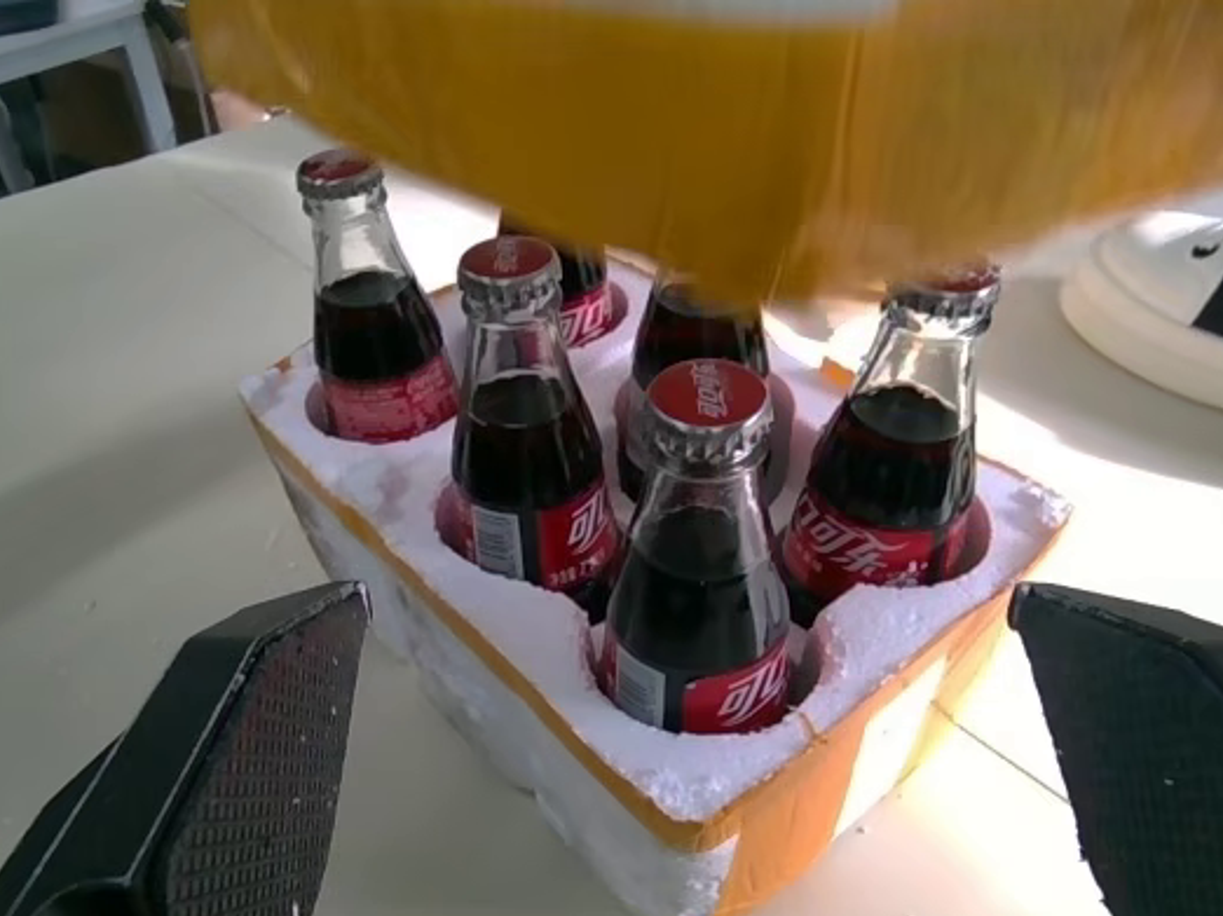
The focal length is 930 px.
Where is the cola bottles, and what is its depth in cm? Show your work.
Position in the image: (704, 551)
Edges: (692, 361), (692, 732)
Size in pixels = 732 - 361 = 371 px
Physical size ≈ 8.7 cm
Distance = focal length × physical size / size in pixels = 930 × 8.7 / 371 = 21.8 cm
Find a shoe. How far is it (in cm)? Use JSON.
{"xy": [1198, 291], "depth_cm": 41.7}
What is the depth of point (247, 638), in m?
0.08
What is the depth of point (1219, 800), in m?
0.07
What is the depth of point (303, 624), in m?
0.09
